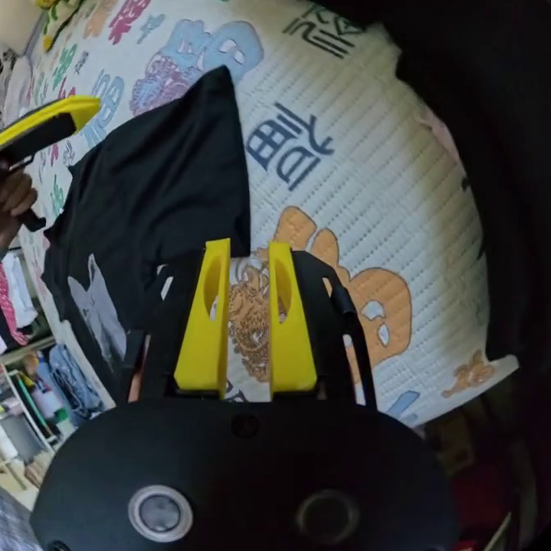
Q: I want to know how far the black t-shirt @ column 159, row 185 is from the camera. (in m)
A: 0.246
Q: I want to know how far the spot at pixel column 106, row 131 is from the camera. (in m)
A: 0.265
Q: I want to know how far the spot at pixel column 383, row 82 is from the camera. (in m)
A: 0.145
